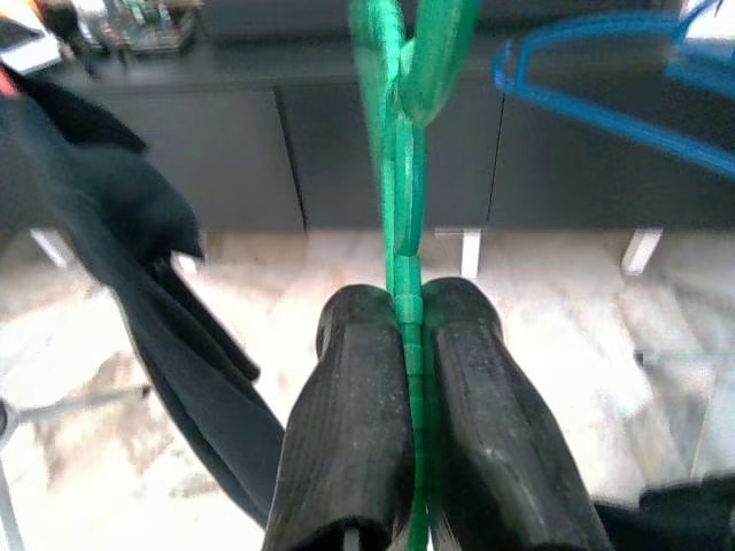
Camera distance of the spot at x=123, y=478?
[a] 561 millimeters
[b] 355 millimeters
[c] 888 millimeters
[c]
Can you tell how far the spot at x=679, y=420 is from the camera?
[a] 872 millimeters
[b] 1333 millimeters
[a]
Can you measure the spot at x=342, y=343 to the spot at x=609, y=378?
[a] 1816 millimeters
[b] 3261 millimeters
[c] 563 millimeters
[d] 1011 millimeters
[d]
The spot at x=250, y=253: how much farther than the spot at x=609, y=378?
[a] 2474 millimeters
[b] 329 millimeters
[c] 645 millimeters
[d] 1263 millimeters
[b]
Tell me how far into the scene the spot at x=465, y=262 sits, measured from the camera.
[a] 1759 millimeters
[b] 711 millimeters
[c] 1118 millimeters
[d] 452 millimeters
[c]
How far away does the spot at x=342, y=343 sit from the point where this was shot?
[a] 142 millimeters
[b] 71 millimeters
[b]
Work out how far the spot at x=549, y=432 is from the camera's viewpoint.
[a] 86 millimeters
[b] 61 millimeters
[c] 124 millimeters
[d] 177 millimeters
[b]
